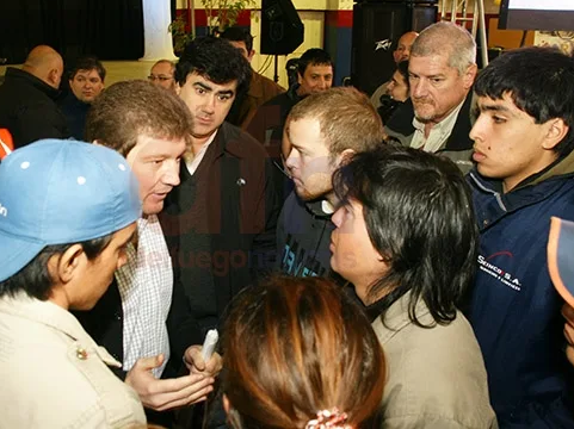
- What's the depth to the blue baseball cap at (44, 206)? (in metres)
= 1.08
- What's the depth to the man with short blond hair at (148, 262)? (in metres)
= 1.51
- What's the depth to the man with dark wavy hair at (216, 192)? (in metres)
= 1.78
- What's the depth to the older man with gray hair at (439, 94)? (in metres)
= 2.00
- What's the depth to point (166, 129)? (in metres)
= 1.45
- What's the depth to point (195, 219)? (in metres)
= 1.74
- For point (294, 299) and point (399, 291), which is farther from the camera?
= point (399, 291)
